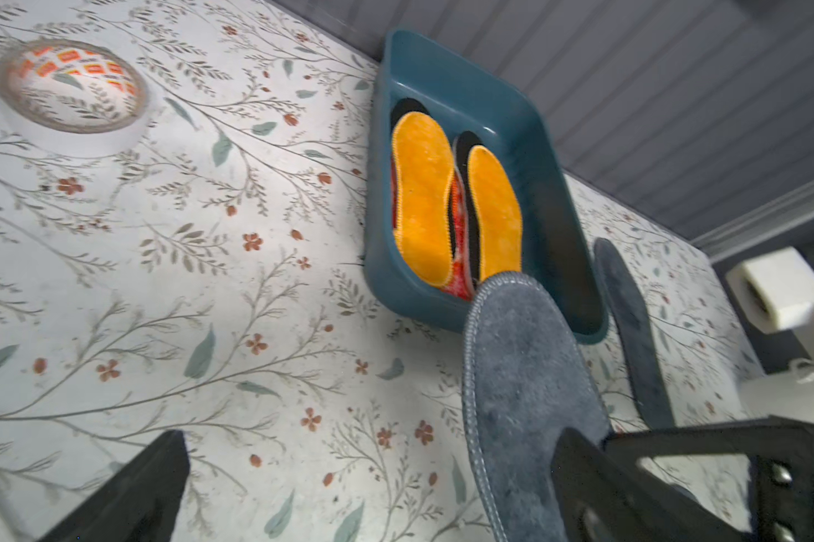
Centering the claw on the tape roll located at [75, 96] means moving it 231 millimetres to the left and 49 millimetres up.
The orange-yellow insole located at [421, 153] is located 337 millimetres from the end effector's fingertips.
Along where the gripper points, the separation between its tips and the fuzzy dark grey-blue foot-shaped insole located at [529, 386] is 75 millimetres.
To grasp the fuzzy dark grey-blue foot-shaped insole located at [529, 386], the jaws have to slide right.
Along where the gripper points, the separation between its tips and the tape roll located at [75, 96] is 247 millimetres.
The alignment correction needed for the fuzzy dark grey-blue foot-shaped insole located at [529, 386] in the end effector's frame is 82 millimetres to the right and 61 millimetres down.
